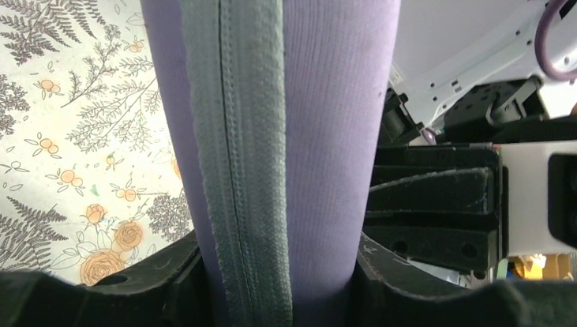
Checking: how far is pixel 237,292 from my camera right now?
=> 8.1 centimeters
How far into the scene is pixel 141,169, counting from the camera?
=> 37.3 centimeters
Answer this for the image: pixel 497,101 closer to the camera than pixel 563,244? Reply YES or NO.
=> NO
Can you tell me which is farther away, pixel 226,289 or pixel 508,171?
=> pixel 508,171
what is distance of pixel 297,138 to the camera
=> 6.7 centimeters
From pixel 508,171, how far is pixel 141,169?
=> 34.0 centimeters
